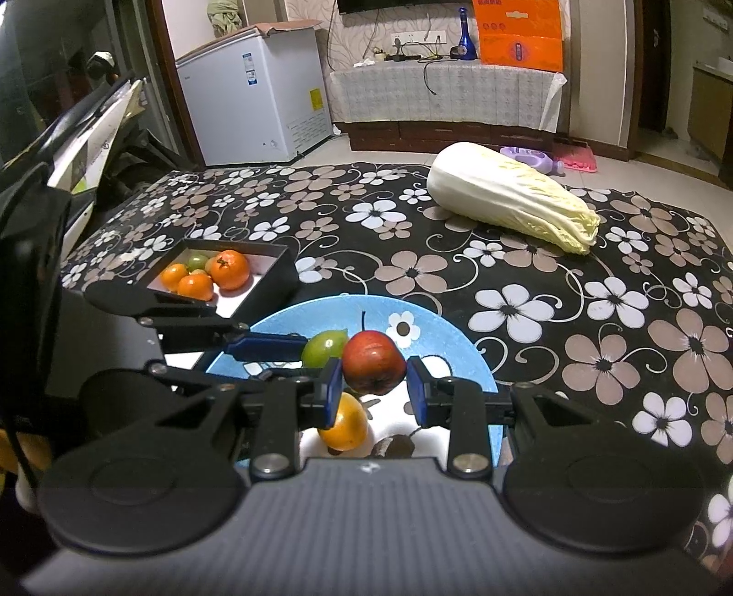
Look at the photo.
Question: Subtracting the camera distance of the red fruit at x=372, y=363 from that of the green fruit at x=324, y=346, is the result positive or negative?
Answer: Positive.

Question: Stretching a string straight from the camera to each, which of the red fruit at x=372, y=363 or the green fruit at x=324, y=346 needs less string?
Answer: The red fruit.

